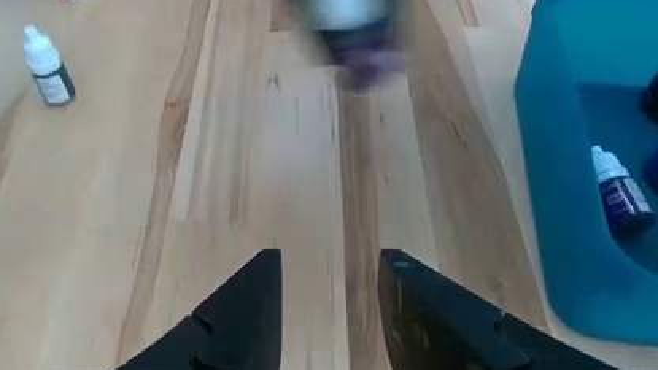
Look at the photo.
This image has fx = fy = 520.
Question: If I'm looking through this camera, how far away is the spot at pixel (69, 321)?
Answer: Somewhere near 219 mm.

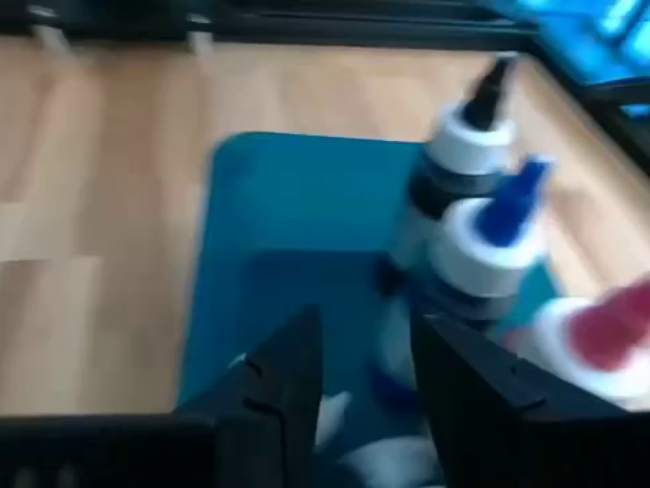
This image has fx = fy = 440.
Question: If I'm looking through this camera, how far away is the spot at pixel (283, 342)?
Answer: Somewhere near 82 mm.

